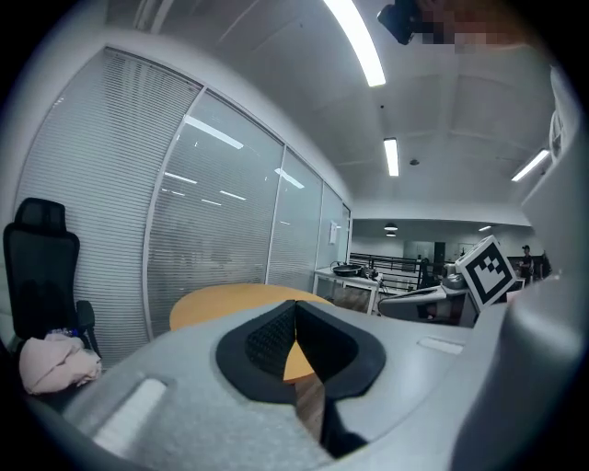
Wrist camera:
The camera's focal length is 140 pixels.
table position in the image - (229, 298)
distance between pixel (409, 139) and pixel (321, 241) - 3.1 meters
